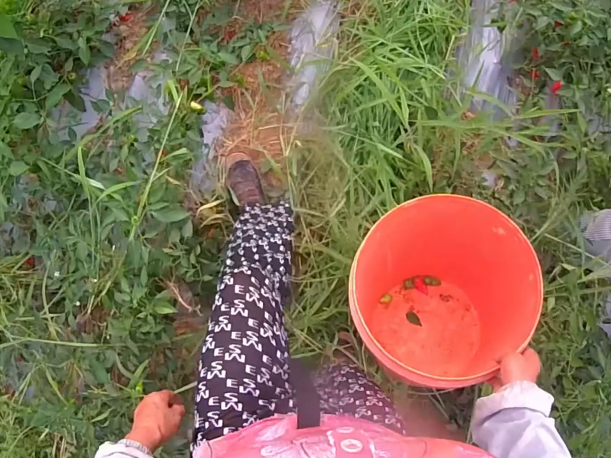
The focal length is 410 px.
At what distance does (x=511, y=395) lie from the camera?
0.431m

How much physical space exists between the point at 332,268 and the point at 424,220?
1.301 ft

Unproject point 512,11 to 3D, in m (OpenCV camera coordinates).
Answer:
(0.580, -0.623, 0.932)

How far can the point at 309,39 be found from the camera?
1.104 meters

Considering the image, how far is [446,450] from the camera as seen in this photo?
0.248 meters

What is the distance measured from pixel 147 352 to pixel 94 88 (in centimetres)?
81.5

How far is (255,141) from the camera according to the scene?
1.093m

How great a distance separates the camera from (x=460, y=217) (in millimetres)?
689

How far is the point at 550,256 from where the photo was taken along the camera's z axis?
86.5 cm

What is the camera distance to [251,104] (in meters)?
1.093

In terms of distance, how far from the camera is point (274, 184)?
110.7cm

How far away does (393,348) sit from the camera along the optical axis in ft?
2.918

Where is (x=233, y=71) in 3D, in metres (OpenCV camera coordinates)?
(-0.209, -0.443, 1.082)

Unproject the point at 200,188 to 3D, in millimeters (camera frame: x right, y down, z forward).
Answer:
(-265, -100, 999)
